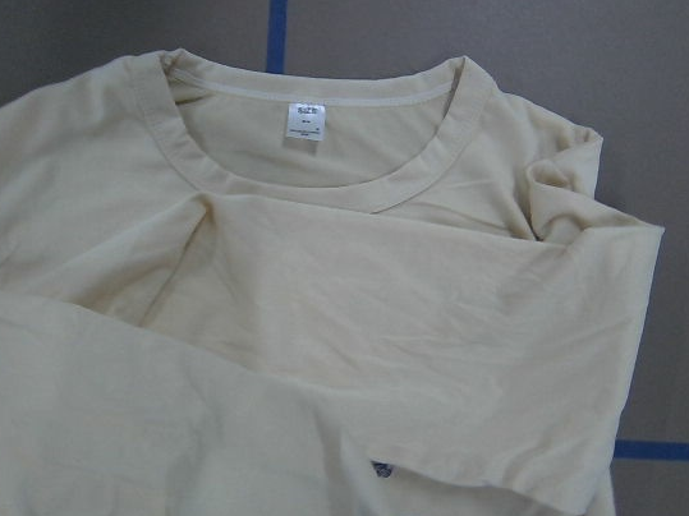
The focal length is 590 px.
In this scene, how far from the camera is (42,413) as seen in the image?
275 mm

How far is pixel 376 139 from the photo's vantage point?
33.8 centimetres

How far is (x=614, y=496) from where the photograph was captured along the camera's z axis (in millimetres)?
327

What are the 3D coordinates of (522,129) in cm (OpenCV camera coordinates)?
(10.1, -7.3, 33.9)

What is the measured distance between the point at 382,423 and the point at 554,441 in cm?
9.5

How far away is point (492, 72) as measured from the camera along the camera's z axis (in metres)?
0.341

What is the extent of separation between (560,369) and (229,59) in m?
0.255

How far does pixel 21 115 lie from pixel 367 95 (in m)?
0.194

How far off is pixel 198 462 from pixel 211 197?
143 mm

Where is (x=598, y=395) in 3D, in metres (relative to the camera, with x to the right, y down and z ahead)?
(0.137, 0.074, 0.318)

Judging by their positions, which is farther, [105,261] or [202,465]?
[105,261]

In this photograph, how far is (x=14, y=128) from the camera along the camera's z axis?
1.094 feet

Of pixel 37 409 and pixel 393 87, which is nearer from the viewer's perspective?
pixel 37 409

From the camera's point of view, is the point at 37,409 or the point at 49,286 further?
the point at 49,286

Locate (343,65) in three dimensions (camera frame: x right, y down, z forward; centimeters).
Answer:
(-0.1, -10.9, 34.0)

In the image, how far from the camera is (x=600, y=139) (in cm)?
33.6

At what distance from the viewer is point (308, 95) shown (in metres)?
0.339

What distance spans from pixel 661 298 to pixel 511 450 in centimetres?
12.1

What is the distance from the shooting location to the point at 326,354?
1.078 ft

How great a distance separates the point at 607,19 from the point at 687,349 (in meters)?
0.194

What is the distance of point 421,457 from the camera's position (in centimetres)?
31.5
